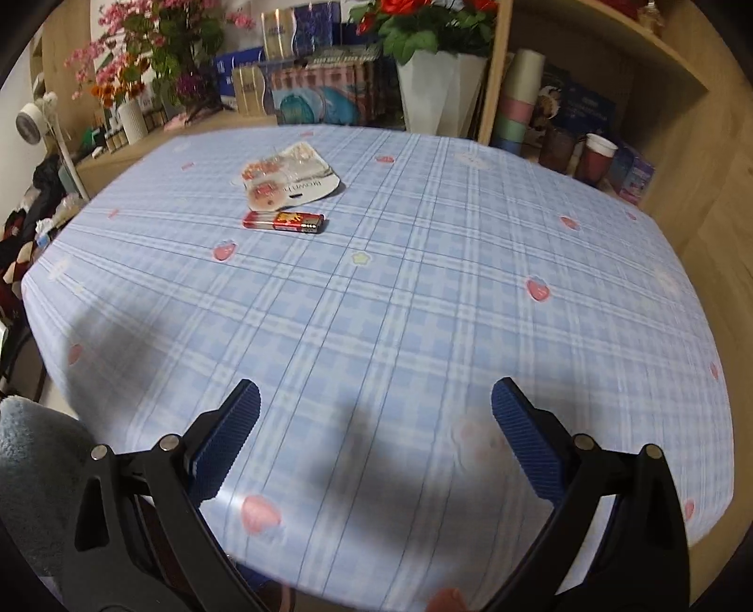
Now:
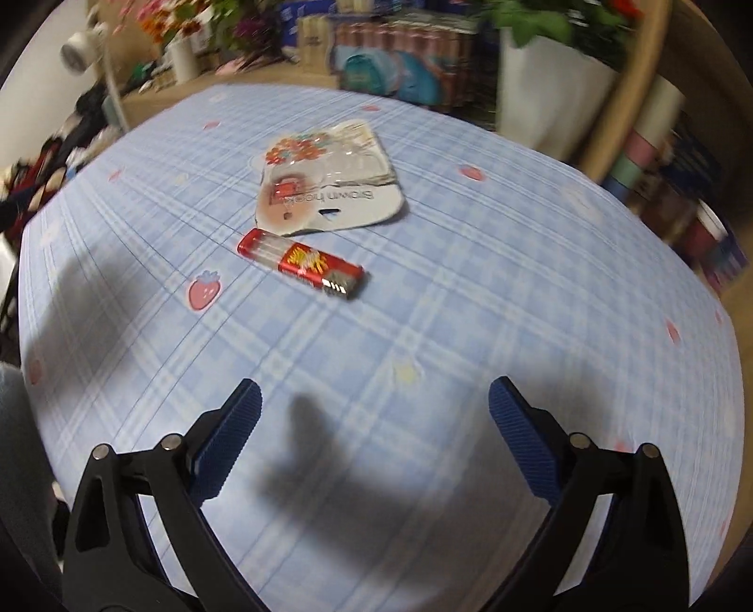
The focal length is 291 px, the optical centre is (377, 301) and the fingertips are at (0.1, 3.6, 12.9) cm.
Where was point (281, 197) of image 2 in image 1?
[263, 194]
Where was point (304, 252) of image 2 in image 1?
[287, 214]
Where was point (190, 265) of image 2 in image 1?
[210, 241]
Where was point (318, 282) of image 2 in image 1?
[299, 226]
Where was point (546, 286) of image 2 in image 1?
[444, 207]
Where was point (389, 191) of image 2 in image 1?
[330, 179]
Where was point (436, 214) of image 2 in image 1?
[363, 185]
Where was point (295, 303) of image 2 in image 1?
[288, 241]
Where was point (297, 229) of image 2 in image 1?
[278, 207]
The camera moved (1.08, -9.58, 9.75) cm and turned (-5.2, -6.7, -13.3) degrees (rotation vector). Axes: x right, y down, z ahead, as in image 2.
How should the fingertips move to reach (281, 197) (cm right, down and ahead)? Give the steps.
In image 1: (263, 194)
Lens distortion: too large to triangulate
Depth by eye ~ 20.3 cm
Right of the camera ~ -7.3 cm
Down from the camera ~ -8.0 cm
Offset = (right, down, depth) - fingertips = (-7.3, -8.0, 20.3) - (0.1, 3.6, 12.9) = (-7.4, -11.6, 7.4) cm
Would the fingertips close on that exact spot? no
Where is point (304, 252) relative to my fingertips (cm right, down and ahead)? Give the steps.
In image 1: (287, 214)
Lens distortion: too large to triangulate
Depth by eye ~ 17.0 cm
Right of the camera ~ -4.4 cm
Down from the camera ~ -3.0 cm
Offset = (right, down, depth) - fingertips = (-4.4, -3.0, 17.0) - (0.1, 3.6, 12.9) = (-4.5, -6.6, 4.1) cm
Would the fingertips close on that exact spot? no
